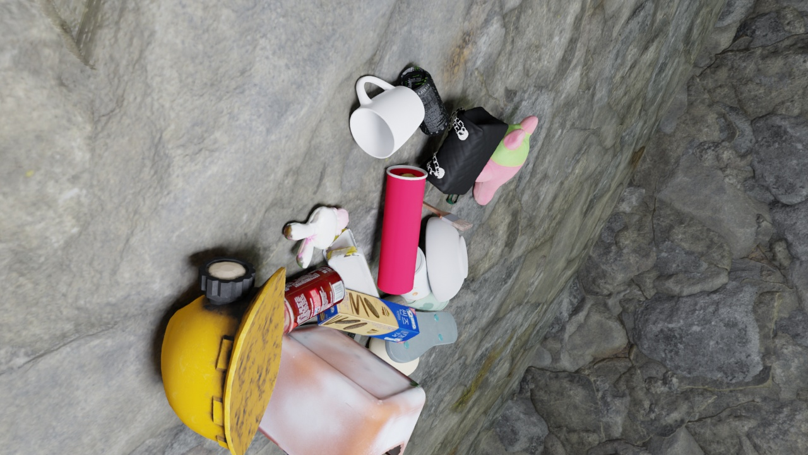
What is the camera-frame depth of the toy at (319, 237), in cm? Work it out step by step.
Opposite edges: (289, 240), (346, 210)
Physical size across the line of sight ~ 9.9 cm
Apparent size = sqrt((346 - 289)**2 + (240 - 210)**2) = 64 px
Focal length ~ 580 px
Depth = focal length * physical size / apparent size = 580 * 9.9 / 64 = 89.7 cm
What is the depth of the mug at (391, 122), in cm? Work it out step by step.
Opposite edges: (378, 77), (379, 158)
Physical size across the line of sight ~ 11.8 cm
Apparent size = sqrt((379 - 378)**2 + (158 - 77)**2) = 81 px
Depth = focal length * physical size / apparent size = 580 * 11.8 / 81 = 84.5 cm
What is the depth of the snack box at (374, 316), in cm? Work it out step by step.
Opposite edges: (324, 311), (419, 333)
Physical size across the line of sight ~ 17.6 cm
Apparent size = sqrt((419 - 324)**2 + (333 - 311)**2) = 98 px
Depth = focal length * physical size / apparent size = 580 * 17.6 / 98 = 104.2 cm
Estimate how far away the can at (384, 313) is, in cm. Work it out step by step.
Opposite edges: (354, 312), (413, 326)
Physical size across the line of sight ~ 12.4 cm
Apparent size = sqrt((413 - 354)**2 + (326 - 312)**2) = 61 px
Depth = focal length * physical size / apparent size = 580 * 12.4 / 61 = 117.9 cm
